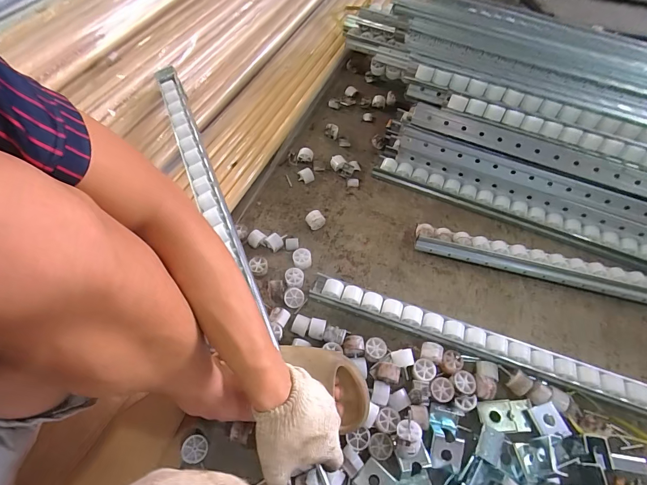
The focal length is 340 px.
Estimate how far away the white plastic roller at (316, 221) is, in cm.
69.1
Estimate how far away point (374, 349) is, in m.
0.56
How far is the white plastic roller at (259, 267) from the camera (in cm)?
63.5
